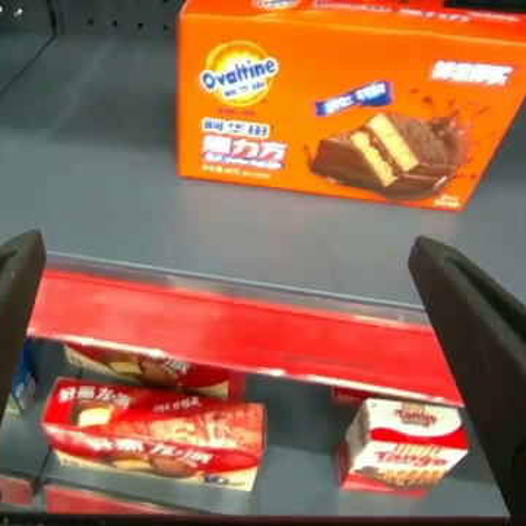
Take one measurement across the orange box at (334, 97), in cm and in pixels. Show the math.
True size ≈ 18.0 cm
Edges: (178, 84), (513, 114)
Size in pixels = √((513 − 178)² + (114 − 84)²) = 336 px
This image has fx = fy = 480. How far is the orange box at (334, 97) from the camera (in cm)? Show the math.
Distance from the camera = focal length × true size ÷ size in pixels = 480 × 18.0 ÷ 336 = 25.7 cm
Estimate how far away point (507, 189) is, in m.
0.31
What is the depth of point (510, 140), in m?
0.36
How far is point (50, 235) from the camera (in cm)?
27.7
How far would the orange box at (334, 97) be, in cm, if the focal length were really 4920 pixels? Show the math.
Distance from the camera = focal length × true size ÷ size in pixels = 4920 × 18.0 ÷ 336 = 263.6 cm
